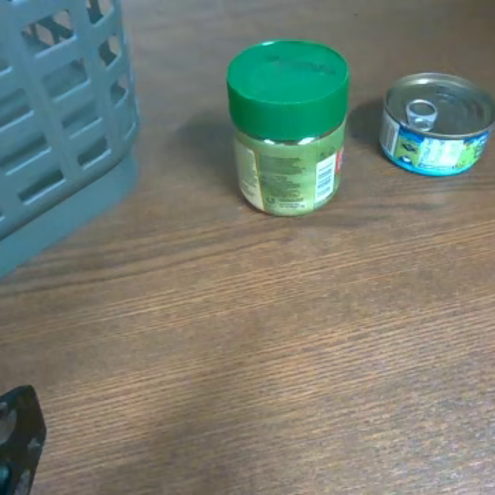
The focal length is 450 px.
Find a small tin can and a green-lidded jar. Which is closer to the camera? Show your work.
Small tin can: at (440, 112), depth ≈ 29.9 cm
Green-lidded jar: at (288, 73), depth ≈ 23.8 cm
Depths: 23.8 < 29.9
Closer: green-lidded jar
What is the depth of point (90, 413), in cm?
21.0
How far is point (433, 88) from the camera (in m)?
0.315
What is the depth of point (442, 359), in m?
0.222
